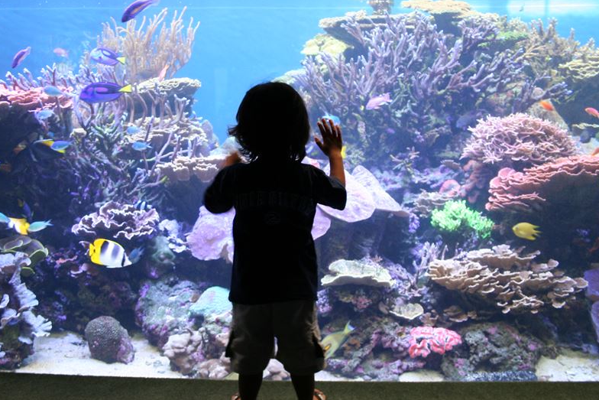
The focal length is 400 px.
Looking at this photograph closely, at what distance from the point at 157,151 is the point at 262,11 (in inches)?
885

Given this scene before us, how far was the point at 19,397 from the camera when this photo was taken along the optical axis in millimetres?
1860

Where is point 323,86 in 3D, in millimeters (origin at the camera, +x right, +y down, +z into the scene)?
(476, -2312, 8090)

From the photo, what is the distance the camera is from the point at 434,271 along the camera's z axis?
4.87 m

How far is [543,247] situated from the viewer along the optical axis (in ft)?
18.4

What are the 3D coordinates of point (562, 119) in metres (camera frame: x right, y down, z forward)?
(5.08, -1.56, 7.99)

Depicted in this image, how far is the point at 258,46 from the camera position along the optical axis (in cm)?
3791

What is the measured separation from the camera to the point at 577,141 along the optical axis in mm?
7570

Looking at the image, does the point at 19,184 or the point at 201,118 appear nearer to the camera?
the point at 19,184

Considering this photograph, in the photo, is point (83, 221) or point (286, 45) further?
point (286, 45)

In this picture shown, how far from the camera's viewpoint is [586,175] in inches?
198

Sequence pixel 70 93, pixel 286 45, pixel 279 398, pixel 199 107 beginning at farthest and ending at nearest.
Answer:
1. pixel 286 45
2. pixel 199 107
3. pixel 70 93
4. pixel 279 398

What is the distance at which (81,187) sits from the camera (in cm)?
587

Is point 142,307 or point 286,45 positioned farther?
point 286,45

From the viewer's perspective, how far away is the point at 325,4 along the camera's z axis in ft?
66.9

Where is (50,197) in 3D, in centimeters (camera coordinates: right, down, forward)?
(-371, -3, 572)

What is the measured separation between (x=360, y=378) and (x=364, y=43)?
7.32 meters

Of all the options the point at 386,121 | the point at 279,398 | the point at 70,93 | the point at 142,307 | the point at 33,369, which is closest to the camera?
the point at 279,398

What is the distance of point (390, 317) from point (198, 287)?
8.58 ft

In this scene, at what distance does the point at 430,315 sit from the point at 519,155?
115 inches

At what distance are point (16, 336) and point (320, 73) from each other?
689 centimetres

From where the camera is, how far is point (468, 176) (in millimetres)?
7099

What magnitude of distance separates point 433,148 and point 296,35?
99.9 ft
